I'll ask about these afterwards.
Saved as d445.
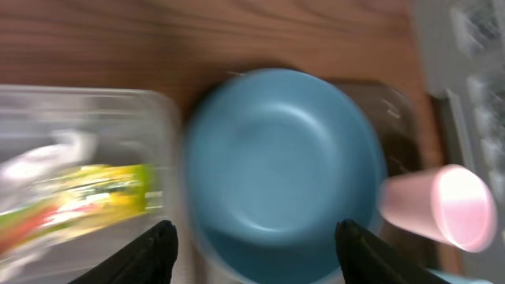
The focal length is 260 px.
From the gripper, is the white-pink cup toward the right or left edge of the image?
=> right
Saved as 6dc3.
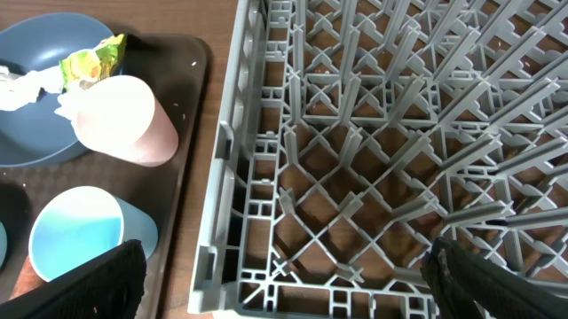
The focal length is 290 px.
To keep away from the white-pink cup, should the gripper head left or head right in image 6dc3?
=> right
